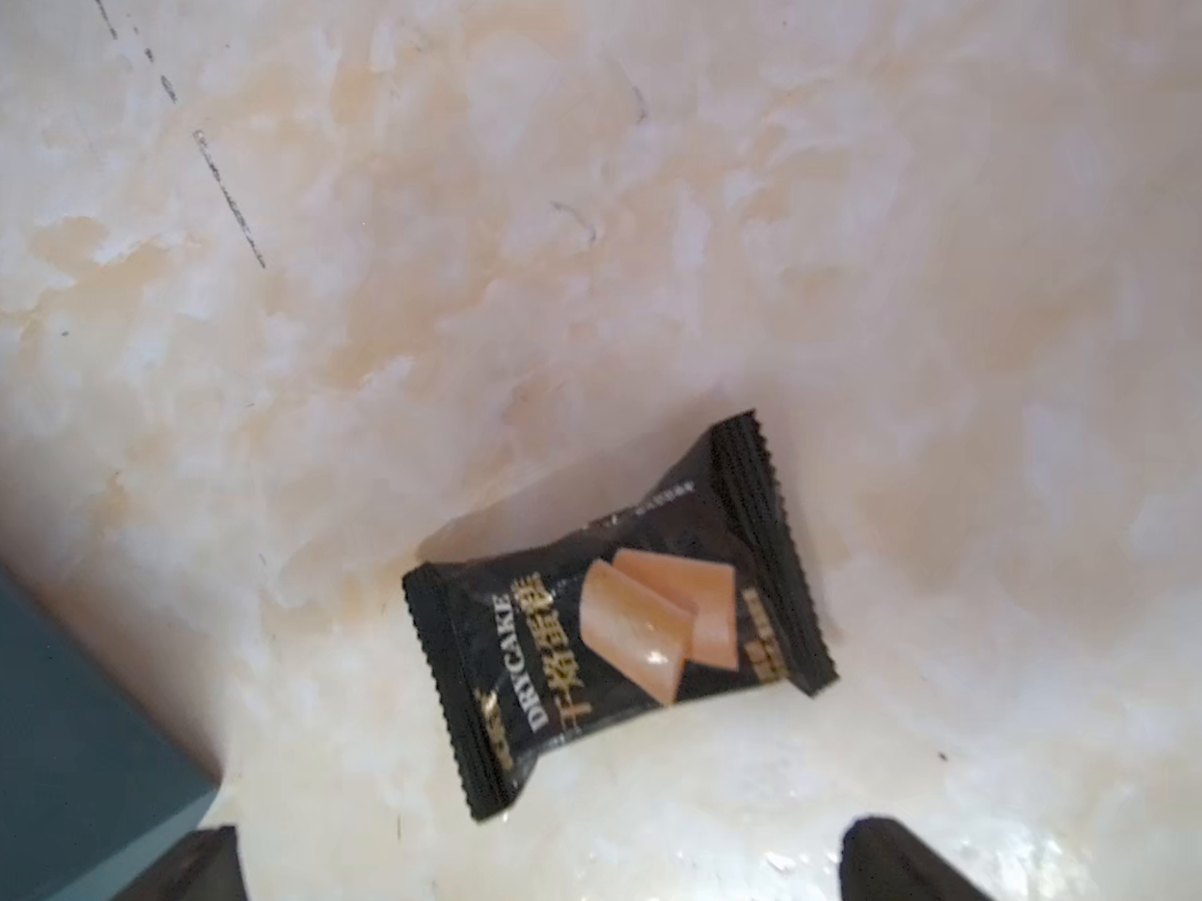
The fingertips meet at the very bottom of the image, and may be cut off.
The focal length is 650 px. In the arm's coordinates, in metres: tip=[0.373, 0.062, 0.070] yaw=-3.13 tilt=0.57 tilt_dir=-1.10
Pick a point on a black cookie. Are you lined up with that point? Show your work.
Black cookie: pixel (613, 619)
Where the gripper would land: (605, 751)
Gap right in the image ≈ 0.005 m
Gap up in the image ≈ 0.031 m
Image right, in the arm's axes = (cos(yaw), sin(yaw)) = (cos(-3.13), sin(-3.13)) = (-1.000, -0.012)
Image up, in the arm's axes = (-sin(yaw), cos(yaw)) = (0.012, -1.000)
Move = gap right × image right + gap up × image up = 0.005 × (-1.000, -0.012) + 0.031 × (0.012, -1.000) = (-0.005, -0.031) m
Goal = tip + move = (0.373, 0.062) + (-0.005, -0.031) = (0.368, 0.031) m
Distance to move = √((-0.005)² + (-0.031)²) = 0.031 m
Lined up (within 0.02 m)? 0.031 ≥ 0.02, so no
